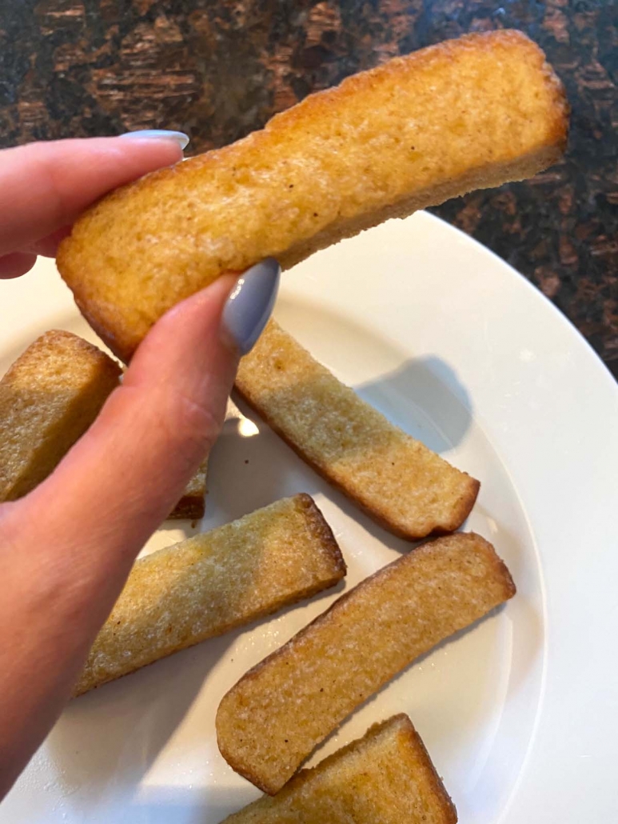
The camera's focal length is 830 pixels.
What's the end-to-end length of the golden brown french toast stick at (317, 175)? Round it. About 0.10m
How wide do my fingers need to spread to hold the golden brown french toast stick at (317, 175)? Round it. About 0.03m
